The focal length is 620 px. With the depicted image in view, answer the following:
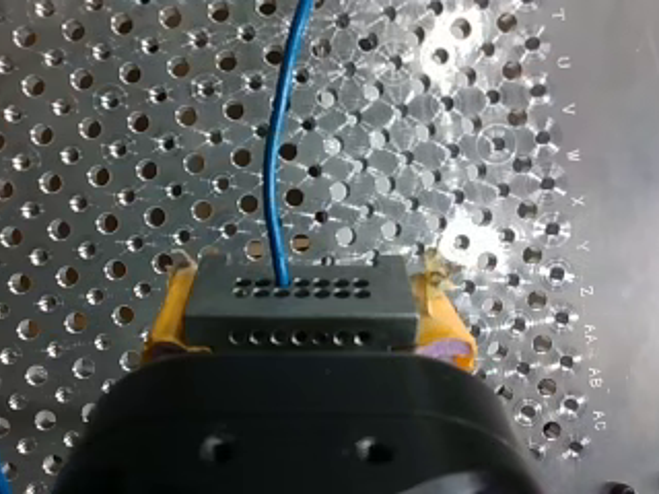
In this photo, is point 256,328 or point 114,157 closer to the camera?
point 256,328

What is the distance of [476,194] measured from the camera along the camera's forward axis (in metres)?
0.286

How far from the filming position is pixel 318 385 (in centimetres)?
8.2

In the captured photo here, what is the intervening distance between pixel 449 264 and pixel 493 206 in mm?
33

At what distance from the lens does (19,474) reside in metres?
0.275

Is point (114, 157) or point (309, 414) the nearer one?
point (309, 414)

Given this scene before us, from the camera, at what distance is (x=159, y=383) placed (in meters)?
0.082

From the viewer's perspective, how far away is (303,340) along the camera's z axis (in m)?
0.109

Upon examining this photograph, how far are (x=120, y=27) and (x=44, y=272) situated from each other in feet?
0.368

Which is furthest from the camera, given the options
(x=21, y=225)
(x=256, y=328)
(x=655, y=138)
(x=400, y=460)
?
(x=655, y=138)

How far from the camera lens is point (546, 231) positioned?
0.290 m

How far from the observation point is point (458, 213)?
0.286 meters

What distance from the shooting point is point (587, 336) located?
11.64 inches

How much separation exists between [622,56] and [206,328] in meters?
0.258

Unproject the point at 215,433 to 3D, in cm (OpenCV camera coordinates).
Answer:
(-1.4, 2.3, 7.4)

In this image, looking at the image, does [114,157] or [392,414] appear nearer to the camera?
[392,414]

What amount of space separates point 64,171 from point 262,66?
9.8 cm

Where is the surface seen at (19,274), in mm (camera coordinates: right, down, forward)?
(-137, 12, 270)

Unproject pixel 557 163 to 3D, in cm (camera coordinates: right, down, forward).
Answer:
(10.3, -3.8, 28.8)

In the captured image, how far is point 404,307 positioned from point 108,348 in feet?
0.665

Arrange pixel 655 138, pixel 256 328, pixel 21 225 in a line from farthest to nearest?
pixel 655 138 > pixel 21 225 > pixel 256 328

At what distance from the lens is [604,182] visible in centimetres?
29.1

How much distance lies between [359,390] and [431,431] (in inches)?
0.43
